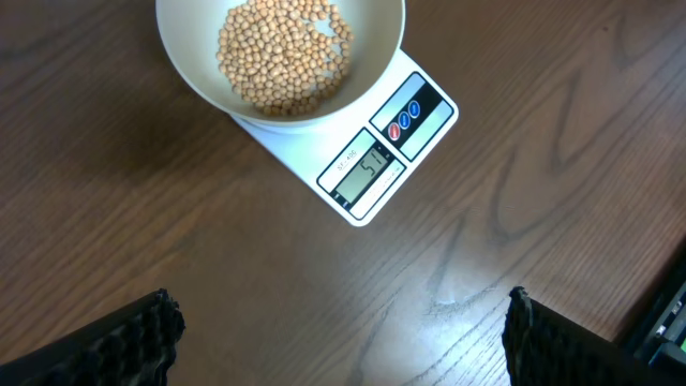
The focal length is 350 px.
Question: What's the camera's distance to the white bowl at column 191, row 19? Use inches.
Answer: 10.0 in from the camera.

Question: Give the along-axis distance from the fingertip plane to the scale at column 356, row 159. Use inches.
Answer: That'd be 8.9 in.

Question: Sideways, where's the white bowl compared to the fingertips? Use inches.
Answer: 4.4 in left, more or less.

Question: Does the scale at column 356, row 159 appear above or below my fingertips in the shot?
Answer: The scale at column 356, row 159 appears above the fingertips in the shot.

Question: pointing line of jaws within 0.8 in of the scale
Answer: no

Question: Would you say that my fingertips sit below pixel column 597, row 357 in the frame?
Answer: No.

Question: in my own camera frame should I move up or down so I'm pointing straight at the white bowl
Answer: It has to go up to point at the white bowl.

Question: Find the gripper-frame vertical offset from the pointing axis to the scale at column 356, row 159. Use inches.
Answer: For the arm to point straight at the scale at column 356, row 159, its up/down shift in the tool frame is 1.5 in down.

